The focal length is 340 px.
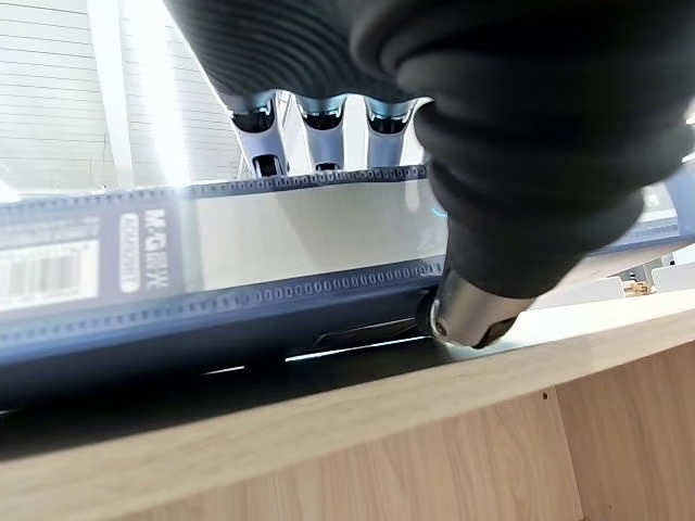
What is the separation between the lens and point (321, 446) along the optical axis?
8.4 cm

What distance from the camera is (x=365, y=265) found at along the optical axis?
0.329ft

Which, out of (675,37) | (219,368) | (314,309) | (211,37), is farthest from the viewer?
(219,368)

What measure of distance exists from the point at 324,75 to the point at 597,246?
0.073 m

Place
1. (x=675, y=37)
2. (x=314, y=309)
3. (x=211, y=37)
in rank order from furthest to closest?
(x=314, y=309)
(x=211, y=37)
(x=675, y=37)

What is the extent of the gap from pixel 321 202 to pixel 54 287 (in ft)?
0.232

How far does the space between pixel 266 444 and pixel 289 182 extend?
0.073 metres

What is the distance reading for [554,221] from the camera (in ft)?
0.207

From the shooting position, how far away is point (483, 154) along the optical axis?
0.060 meters

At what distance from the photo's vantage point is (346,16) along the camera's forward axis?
63 millimetres

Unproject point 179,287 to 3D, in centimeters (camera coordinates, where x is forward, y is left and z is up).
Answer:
(8.7, 4.4, -0.2)

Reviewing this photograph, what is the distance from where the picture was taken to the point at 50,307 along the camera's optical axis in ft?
0.262

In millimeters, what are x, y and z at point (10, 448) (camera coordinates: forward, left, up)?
(77, 79, -39)

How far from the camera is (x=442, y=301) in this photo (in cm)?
9.9

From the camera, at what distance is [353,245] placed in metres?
0.101

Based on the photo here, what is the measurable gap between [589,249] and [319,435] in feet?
0.240

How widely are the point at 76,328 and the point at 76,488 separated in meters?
0.034

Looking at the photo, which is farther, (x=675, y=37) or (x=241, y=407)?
(x=241, y=407)

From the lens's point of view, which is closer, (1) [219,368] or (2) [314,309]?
(2) [314,309]

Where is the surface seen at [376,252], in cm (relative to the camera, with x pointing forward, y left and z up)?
(10.3, -0.6, 0.8)

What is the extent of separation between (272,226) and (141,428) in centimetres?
6.0

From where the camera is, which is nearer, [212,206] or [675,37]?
[675,37]

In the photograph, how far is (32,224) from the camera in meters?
0.086
